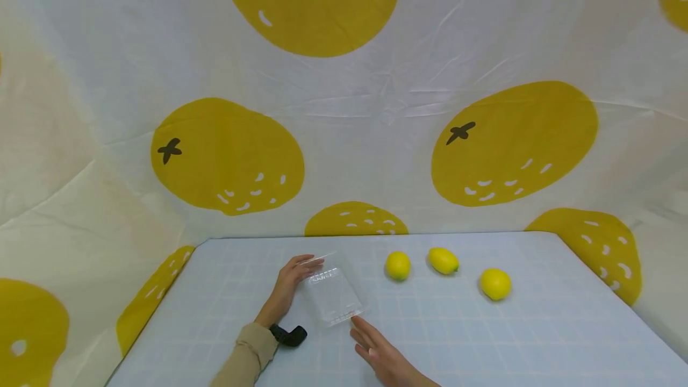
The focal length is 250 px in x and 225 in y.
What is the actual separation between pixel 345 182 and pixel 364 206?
0.330ft

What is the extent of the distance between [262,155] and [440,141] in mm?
389

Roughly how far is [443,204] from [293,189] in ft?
1.27

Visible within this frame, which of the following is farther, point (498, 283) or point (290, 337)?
point (498, 283)

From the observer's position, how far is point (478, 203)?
64.4 centimetres

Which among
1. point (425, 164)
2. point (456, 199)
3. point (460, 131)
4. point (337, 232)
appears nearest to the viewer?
point (460, 131)

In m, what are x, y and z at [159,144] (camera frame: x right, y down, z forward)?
(-0.367, -0.106, 0.492)

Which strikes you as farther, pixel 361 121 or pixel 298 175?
pixel 298 175

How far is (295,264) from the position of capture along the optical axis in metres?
0.56

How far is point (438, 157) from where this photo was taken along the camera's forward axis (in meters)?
0.56

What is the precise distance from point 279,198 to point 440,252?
0.43 m

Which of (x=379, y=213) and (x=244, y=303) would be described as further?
(x=379, y=213)

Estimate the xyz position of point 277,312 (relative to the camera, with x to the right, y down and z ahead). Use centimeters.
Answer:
(-13.0, 25.5, 47.8)

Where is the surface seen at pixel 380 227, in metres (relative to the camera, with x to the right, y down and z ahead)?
(0.101, 0.111, 0.717)

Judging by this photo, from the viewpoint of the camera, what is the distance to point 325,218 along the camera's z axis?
2.273 feet

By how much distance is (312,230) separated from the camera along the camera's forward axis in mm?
731

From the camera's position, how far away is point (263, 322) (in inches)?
17.93

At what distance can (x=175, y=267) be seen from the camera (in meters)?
0.58

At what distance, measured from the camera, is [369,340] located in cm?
43.9

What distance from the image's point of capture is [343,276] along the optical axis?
1.992 ft

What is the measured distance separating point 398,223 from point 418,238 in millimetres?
74

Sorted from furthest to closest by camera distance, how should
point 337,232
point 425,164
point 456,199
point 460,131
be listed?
point 337,232 > point 456,199 > point 425,164 > point 460,131

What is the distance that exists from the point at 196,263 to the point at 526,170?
848 mm
